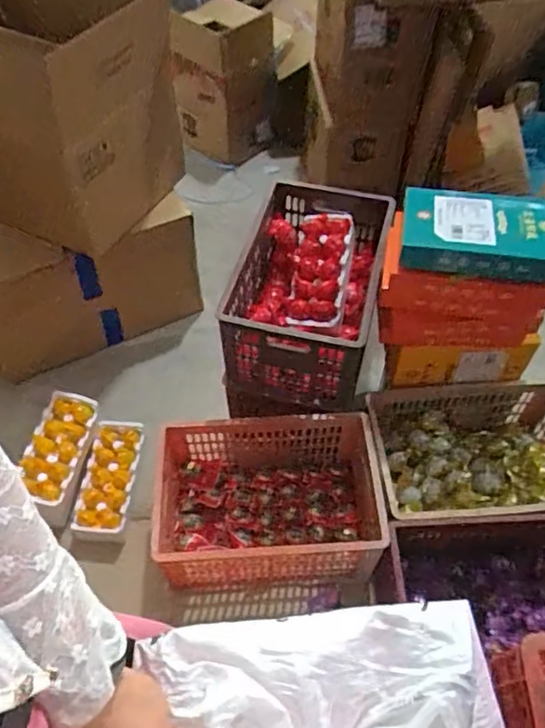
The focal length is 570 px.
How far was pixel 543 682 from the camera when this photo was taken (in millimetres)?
548

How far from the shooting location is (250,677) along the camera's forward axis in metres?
0.53

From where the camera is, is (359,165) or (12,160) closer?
(12,160)

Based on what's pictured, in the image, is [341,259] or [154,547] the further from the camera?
[341,259]

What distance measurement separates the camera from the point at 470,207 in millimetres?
1125

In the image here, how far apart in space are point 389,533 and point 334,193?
2.612 feet

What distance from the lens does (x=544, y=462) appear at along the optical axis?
1340mm

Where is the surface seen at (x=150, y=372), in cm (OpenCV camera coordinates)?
(-38.4, 2.8, 179.6)

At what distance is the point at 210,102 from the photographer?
2130 mm

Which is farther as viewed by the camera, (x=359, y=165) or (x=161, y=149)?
(x=359, y=165)

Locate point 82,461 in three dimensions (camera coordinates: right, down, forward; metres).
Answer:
(-0.456, 0.233, 1.373)

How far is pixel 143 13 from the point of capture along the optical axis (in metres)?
0.99

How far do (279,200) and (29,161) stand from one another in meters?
0.61

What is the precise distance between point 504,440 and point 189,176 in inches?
60.94

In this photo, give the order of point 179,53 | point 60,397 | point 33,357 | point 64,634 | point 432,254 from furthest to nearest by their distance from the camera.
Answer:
point 179,53
point 33,357
point 60,397
point 432,254
point 64,634

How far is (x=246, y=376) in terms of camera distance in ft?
4.31

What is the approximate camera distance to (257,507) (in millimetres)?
1386

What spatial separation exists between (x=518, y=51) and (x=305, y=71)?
2.635 ft

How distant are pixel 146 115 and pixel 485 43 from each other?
0.94 metres

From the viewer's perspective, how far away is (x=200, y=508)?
1381 millimetres

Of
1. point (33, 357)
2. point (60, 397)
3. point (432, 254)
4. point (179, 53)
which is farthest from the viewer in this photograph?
point (179, 53)

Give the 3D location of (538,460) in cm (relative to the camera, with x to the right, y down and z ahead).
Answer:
(62.7, 22.7, 134.7)

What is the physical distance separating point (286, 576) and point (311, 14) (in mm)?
1584
